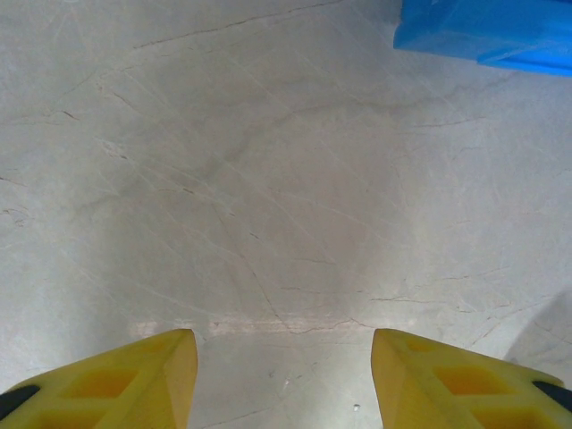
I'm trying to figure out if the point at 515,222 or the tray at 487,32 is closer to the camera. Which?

the tray at 487,32

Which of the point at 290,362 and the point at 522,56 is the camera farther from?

the point at 290,362

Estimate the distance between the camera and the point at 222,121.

16.3 cm

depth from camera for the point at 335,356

20.4 cm

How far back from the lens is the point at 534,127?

19.4 cm

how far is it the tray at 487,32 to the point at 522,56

4.5 cm

